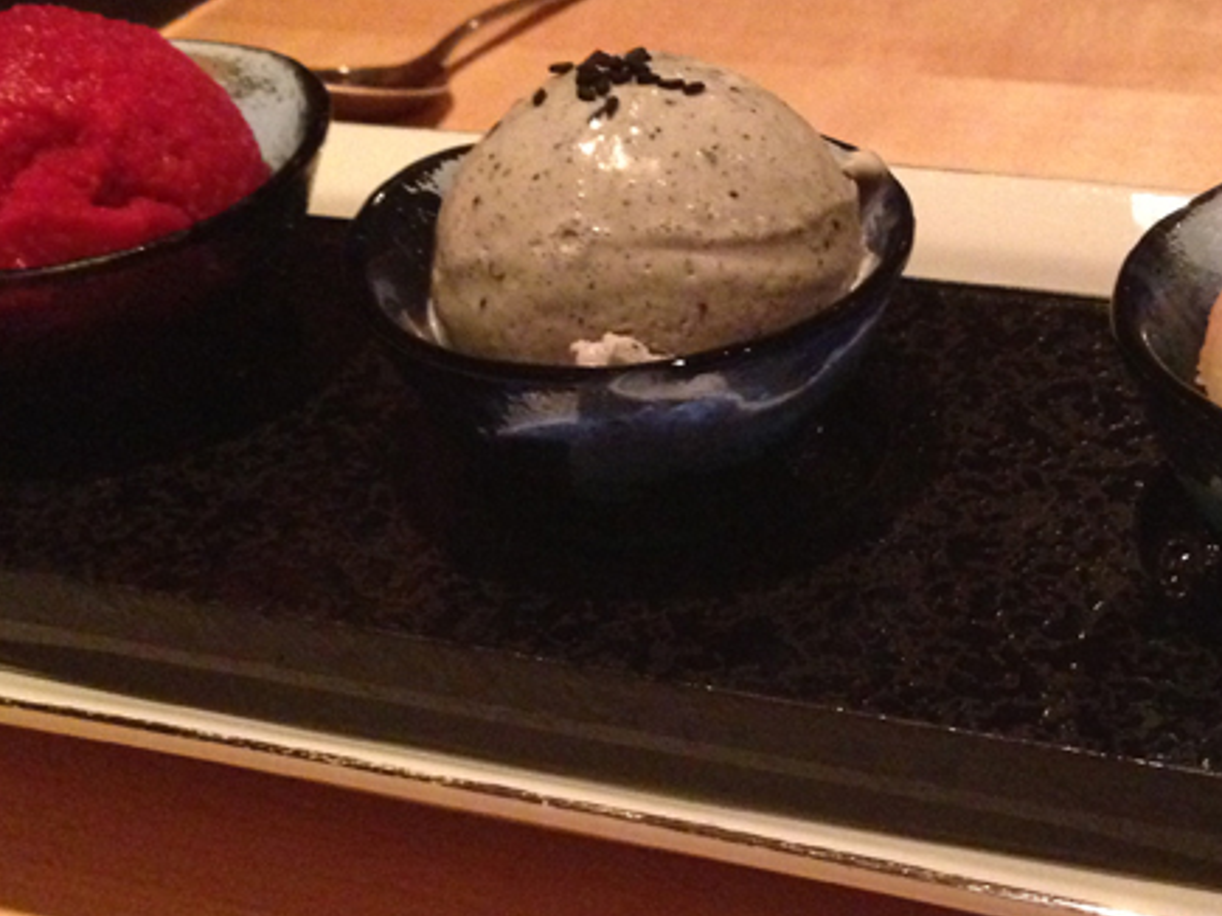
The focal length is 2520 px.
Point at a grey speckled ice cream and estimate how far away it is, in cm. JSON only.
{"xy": [644, 214], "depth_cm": 34.3}
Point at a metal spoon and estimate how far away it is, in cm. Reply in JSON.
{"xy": [436, 63], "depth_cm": 54.7}
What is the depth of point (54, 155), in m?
0.380
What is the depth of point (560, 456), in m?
0.343
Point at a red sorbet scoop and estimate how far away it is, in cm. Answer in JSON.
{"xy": [43, 147], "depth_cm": 38.1}
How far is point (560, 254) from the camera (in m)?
0.344
